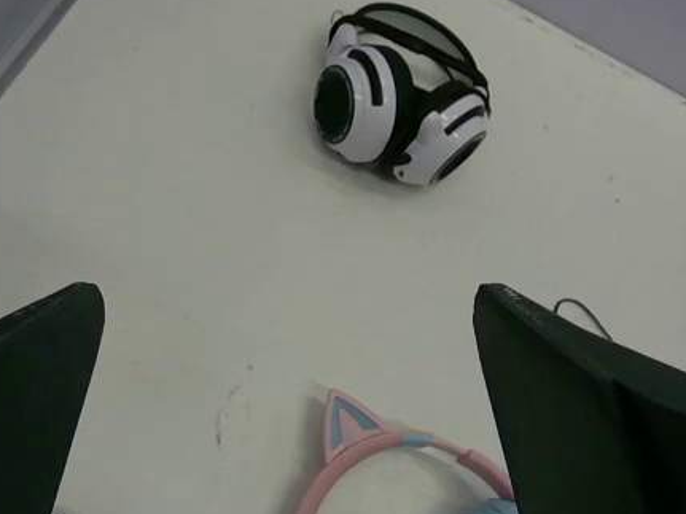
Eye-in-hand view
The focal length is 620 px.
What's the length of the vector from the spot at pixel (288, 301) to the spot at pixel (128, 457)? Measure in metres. about 0.161 m
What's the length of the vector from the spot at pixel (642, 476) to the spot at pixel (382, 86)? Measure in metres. about 0.434 m
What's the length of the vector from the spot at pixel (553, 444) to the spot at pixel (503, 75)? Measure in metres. about 0.626 m
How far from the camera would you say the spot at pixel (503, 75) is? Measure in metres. about 0.672 m
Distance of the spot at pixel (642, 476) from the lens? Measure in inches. about 3.1 in
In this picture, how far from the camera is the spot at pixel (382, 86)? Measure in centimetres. about 48.1 cm
